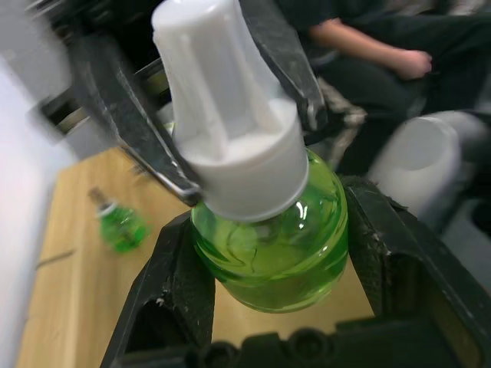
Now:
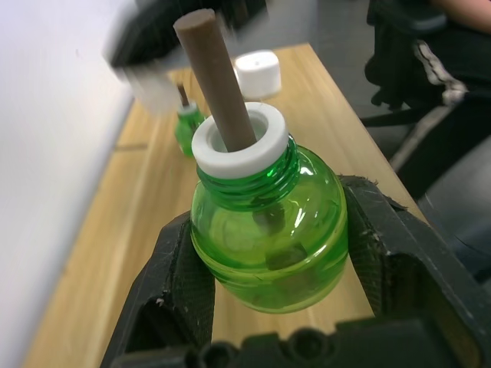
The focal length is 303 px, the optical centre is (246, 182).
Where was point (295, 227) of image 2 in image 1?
moved
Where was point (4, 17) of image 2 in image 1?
out of view
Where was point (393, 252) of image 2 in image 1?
on the gripper
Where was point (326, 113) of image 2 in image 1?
hidden
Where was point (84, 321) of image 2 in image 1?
out of view
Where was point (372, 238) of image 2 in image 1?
on the gripper
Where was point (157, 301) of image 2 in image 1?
on the gripper
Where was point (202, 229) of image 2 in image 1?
on the gripper
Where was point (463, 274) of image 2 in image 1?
on the gripper
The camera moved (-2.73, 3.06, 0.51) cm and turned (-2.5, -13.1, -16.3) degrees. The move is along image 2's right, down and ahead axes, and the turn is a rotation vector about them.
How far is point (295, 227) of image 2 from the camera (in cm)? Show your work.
Match in image 1: it moved, so can't triangulate
Estimated depth ≈ 7.4 cm
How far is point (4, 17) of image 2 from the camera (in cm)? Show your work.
Match in image 1: out of view, so can't triangulate
Estimated depth ≈ 23.1 cm
